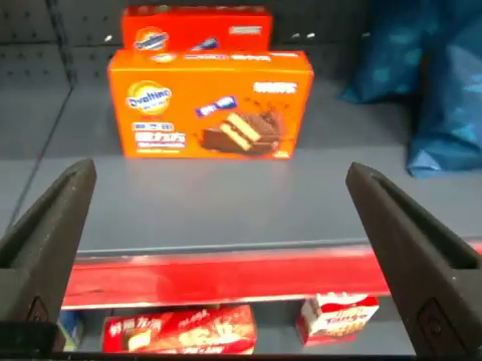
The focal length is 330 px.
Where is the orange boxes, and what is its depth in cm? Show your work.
Position in the image: (209, 103)
Edges: (114, 104), (303, 105)
Span in pixels = √((303 - 114)² + (105 - 104)²) = 189 px
Real span ≈ 17.2 cm
Depth = focal length · real span / span in pixels = 330 · 17.2 / 189 = 30.0 cm
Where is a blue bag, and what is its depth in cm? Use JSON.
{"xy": [469, 85], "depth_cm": 30.3}
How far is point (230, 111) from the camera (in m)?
0.304
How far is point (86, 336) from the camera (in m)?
0.577
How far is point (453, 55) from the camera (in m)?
0.309
